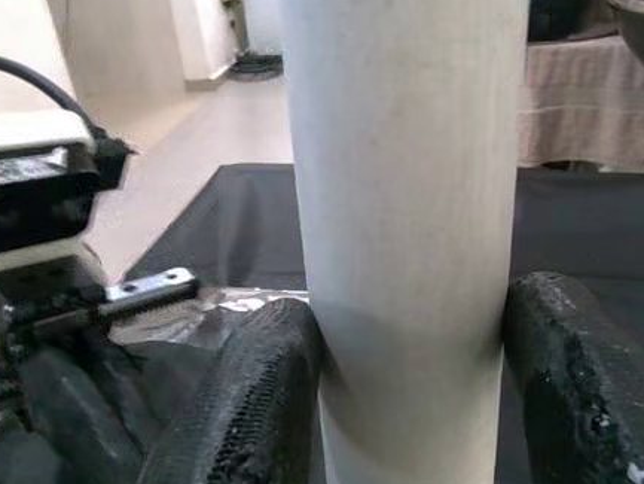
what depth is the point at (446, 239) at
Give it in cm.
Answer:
About 8.1 cm
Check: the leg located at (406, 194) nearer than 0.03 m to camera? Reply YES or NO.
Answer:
NO
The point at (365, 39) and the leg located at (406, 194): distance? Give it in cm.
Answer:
About 2.0 cm
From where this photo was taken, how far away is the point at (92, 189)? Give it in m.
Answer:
About 0.220 m
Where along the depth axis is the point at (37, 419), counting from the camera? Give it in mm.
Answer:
About 210 mm
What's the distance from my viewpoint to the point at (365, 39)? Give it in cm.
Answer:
About 7.1 cm
